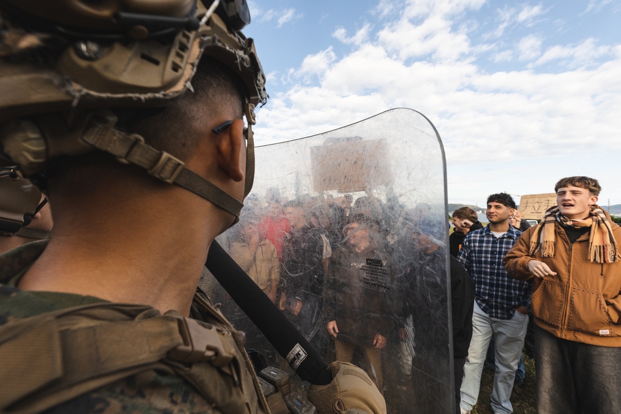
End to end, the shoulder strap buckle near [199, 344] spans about 70mm.
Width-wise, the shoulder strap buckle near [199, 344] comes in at 41mm.
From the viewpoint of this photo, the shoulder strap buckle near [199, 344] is 342mm away.
